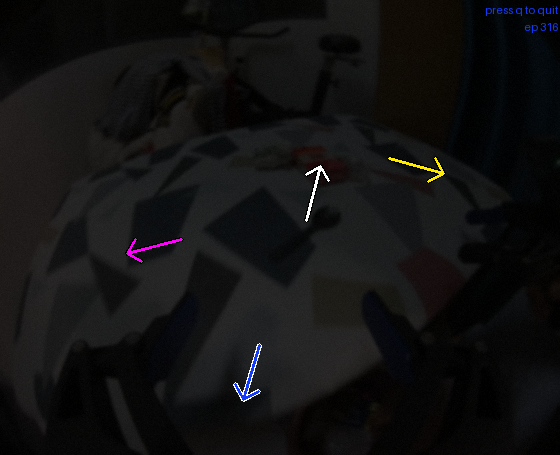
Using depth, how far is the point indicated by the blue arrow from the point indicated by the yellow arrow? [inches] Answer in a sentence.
The point indicated by the blue arrow and the point indicated by the yellow arrow sit about 19.2 in from each other.
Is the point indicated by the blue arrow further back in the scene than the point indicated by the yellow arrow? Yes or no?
no
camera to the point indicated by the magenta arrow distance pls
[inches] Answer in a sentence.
Seen from the camera, the point indicated by the magenta arrow lies at a depth of 8.8 in.
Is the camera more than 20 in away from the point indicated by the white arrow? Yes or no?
no
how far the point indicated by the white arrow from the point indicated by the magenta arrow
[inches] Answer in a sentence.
As the crow flies, the point indicated by the white arrow to the point indicated by the magenta arrow is 11.3 in.
